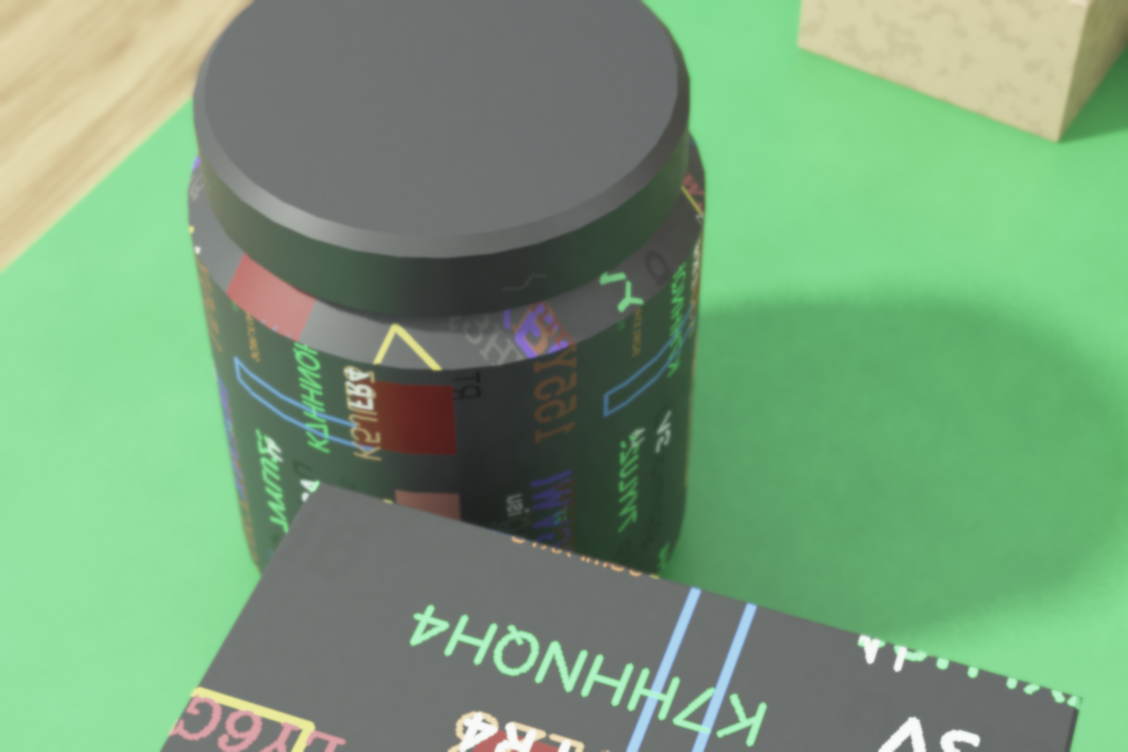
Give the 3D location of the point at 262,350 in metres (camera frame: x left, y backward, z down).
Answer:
(0.043, -0.294, -0.004)

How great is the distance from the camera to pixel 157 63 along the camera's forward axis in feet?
5.65

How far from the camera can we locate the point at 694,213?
303 millimetres

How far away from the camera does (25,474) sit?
14.61 inches

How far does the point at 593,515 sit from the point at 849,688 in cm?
6.6

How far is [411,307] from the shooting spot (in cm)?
27.9

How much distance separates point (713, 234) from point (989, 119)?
0.229 feet

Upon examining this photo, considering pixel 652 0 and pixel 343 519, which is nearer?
pixel 343 519

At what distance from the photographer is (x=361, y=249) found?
0.896ft

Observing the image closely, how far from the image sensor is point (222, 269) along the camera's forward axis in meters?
0.29

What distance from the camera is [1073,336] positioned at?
0.40m

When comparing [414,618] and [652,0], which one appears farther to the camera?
[652,0]

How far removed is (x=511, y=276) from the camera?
0.28 m

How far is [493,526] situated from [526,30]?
0.07 metres

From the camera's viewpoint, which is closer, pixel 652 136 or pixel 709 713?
pixel 709 713

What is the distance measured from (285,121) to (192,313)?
4.64 inches

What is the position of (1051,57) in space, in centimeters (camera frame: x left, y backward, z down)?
(-9.8, -42.0, -6.4)
